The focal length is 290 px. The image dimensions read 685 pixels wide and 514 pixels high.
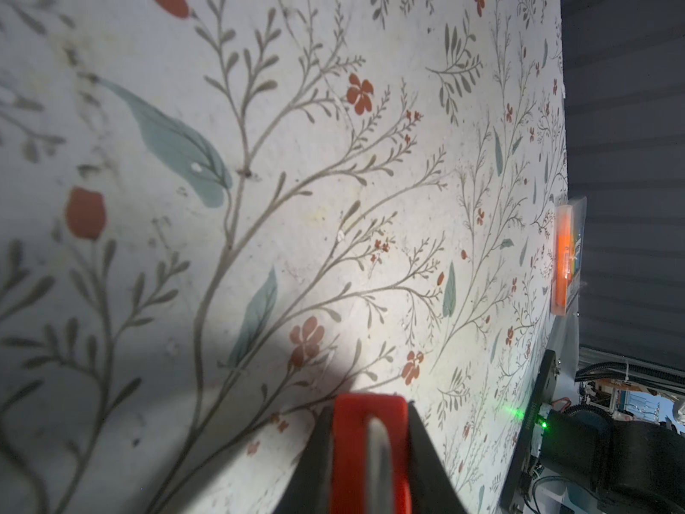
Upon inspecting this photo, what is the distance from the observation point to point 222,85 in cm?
8.1

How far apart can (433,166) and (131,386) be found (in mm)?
146

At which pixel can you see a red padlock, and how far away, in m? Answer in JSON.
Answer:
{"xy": [350, 426], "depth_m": 0.078}

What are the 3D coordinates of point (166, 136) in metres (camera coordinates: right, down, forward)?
(-0.042, -0.027, 0.074)

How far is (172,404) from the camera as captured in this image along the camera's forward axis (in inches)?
3.12

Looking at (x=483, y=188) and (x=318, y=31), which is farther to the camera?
(x=483, y=188)

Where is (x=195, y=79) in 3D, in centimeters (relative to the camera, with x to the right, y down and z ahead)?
(-3.7, -4.2, 7.6)

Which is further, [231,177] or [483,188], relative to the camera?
[483,188]

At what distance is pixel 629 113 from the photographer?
0.339m

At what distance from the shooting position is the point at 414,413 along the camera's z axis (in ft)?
0.283

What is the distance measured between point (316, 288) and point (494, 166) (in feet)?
0.574

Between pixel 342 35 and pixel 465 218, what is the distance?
0.123 m

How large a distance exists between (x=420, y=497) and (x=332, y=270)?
0.070 metres

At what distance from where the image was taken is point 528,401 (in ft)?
1.100

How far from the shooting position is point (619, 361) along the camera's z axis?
0.556 meters

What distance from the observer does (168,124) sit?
2.89 inches

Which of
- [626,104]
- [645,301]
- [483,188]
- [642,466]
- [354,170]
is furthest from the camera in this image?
[645,301]

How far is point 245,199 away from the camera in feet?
0.287
